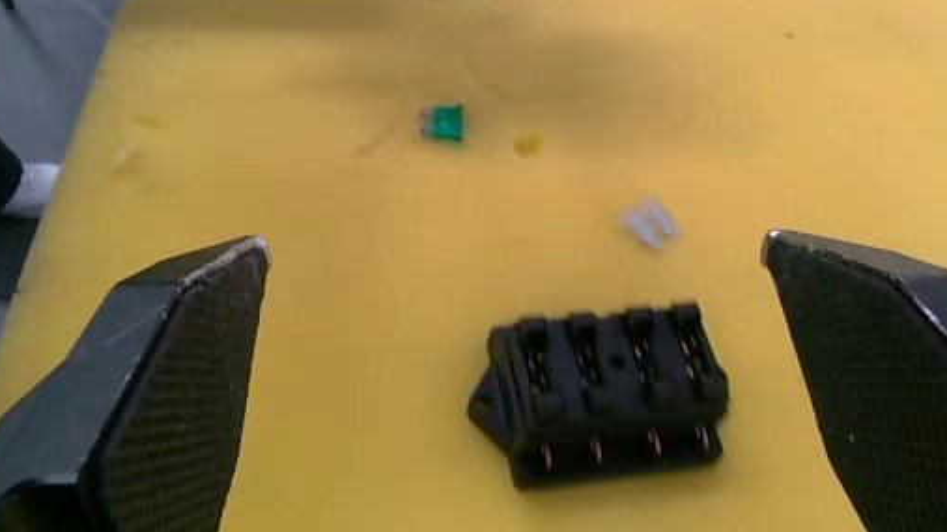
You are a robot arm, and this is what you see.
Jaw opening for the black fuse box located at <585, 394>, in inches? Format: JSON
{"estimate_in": 1.9}

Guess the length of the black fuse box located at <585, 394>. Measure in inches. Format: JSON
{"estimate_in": 3.1}

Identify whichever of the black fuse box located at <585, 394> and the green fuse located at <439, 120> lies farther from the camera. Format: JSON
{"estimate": "green fuse"}

